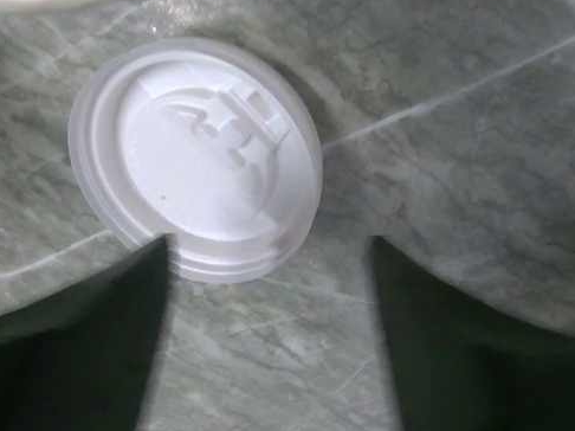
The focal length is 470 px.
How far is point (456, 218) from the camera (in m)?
0.182
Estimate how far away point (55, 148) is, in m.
0.204
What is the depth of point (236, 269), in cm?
18.3
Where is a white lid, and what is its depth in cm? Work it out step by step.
Pixel: (193, 141)
Endpoints: (80, 91), (312, 217)
Span in pixels = √((312 - 80)² + (217 - 91)²) = 264 px
Actual span ≈ 9.9 cm
Depth = focal length · actual span / span in pixels = 470 · 9.9 / 264 = 17.6 cm
